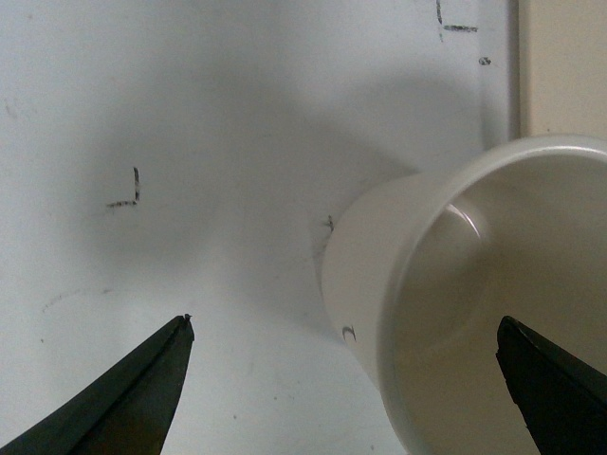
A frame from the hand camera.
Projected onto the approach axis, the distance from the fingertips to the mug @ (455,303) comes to 59 mm.
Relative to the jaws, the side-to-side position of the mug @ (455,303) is 63 mm to the right.
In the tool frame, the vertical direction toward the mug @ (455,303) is down.
